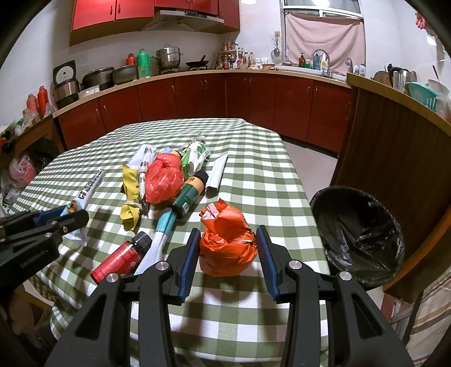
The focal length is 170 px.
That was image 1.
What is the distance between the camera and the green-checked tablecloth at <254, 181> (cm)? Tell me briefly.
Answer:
About 23 cm.
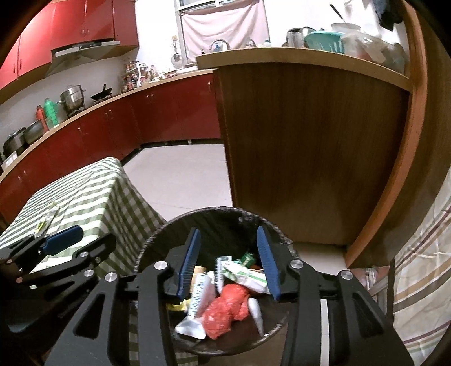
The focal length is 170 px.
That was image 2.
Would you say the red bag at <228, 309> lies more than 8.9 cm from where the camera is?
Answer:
Yes
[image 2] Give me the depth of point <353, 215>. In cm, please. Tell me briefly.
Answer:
52 cm from the camera.
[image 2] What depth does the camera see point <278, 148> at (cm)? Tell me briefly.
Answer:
Its depth is about 45 cm.
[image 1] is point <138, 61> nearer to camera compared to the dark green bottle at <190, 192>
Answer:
No
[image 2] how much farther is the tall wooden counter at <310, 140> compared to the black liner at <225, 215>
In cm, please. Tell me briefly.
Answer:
Something like 13 cm.
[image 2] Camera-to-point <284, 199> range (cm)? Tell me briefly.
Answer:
56 cm.
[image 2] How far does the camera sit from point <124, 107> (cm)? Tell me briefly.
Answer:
I'd say 153 cm.
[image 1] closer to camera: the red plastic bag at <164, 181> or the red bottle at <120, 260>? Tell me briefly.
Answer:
Pretty sure it's the red bottle.
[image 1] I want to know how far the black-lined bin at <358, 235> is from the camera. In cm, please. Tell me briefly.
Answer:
I'd estimate 30 cm.
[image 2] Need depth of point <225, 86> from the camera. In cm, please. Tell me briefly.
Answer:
Looks like 38 cm.
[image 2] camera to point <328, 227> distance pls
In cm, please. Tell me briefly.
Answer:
About 59 cm from the camera.
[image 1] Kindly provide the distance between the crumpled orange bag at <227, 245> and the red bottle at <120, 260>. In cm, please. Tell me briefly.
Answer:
Roughly 10 cm.
